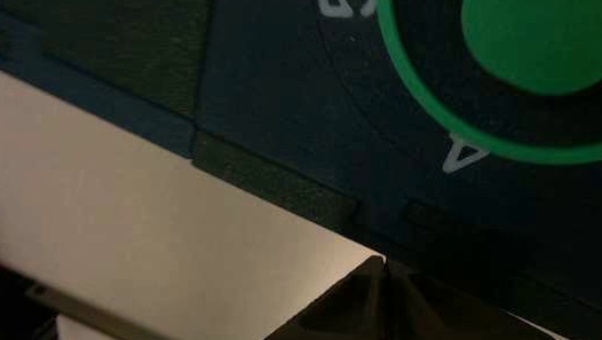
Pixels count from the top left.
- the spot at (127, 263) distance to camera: 28.4 centimeters
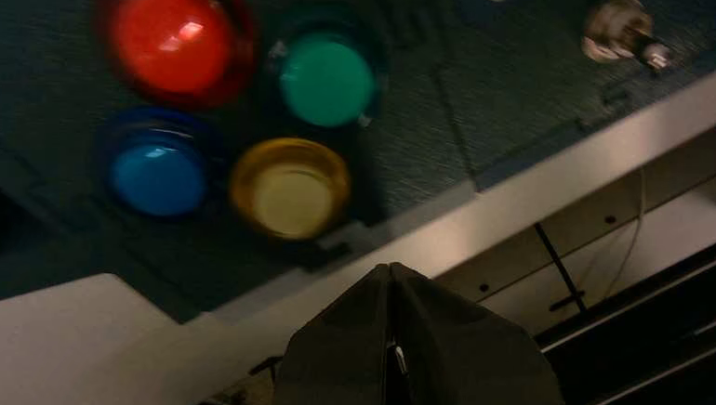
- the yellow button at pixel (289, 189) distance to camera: 10.8 centimeters
